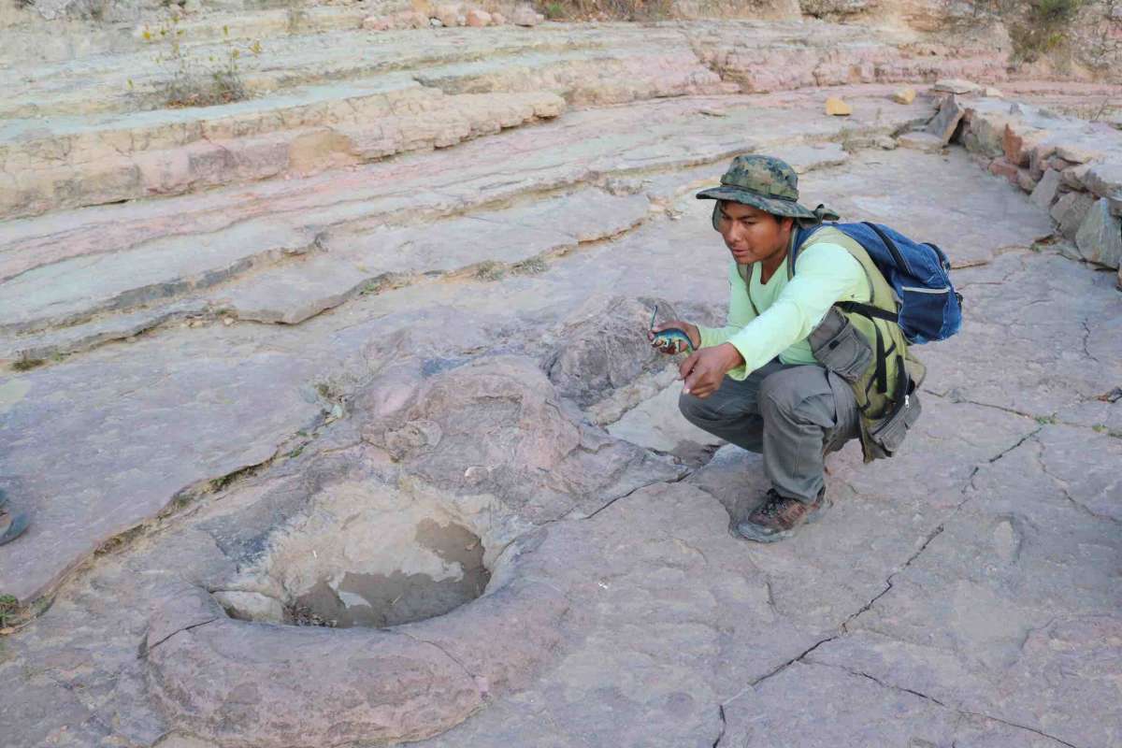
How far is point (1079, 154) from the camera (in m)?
5.559
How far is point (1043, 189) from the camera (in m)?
5.734
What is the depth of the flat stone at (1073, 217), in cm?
527.3
